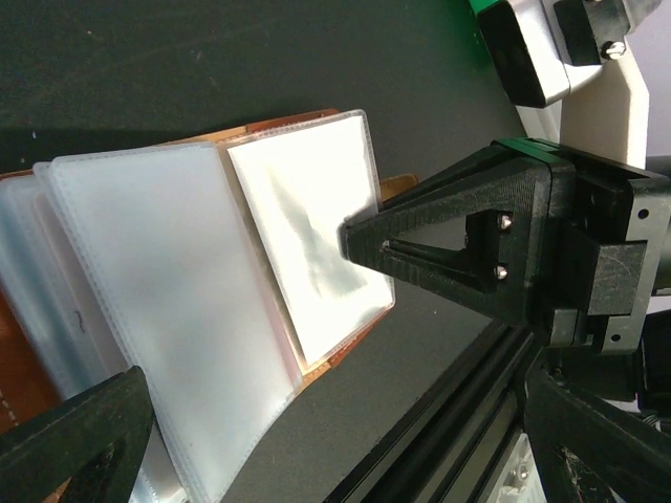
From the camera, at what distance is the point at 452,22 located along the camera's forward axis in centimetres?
32.3

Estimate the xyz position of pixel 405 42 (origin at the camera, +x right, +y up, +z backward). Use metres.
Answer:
(0.044, 0.136, -0.262)

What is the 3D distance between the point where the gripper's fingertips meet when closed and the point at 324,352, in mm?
72

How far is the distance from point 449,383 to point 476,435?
48 millimetres

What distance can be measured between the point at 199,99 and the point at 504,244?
123 millimetres

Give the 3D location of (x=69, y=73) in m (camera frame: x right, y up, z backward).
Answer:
(-0.076, 0.052, -0.116)

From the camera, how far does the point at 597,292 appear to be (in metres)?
0.13

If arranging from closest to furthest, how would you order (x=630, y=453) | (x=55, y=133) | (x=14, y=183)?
(x=630, y=453), (x=14, y=183), (x=55, y=133)

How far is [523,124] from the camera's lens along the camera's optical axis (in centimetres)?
42.2

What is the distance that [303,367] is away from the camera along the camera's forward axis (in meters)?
0.16

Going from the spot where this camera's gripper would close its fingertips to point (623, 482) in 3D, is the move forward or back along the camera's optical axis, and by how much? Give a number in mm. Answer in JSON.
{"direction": "back", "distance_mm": 32}

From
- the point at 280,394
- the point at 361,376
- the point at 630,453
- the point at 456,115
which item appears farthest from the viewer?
the point at 456,115

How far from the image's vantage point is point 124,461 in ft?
0.28

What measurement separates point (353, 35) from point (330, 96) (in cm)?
4.8

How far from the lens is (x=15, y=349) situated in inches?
3.67

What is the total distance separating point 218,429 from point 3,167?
88 millimetres

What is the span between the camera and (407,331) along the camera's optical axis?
229 mm

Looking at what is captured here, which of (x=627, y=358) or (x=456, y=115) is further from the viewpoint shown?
(x=627, y=358)

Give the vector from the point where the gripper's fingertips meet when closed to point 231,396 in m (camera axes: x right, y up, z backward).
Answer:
(-0.032, -0.009, -0.025)

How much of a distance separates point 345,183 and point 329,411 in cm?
9.7

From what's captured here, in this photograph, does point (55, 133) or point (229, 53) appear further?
point (229, 53)

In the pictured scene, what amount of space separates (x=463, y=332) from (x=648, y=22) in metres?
0.53

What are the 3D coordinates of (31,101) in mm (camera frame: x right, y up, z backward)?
(-81, 41, -109)

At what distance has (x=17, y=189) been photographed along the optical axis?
89 millimetres

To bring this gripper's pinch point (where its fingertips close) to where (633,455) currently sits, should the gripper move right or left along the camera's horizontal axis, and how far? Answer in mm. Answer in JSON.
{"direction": "right", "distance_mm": 44}

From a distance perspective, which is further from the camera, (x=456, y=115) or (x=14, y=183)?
(x=456, y=115)

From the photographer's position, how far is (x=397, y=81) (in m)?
0.25
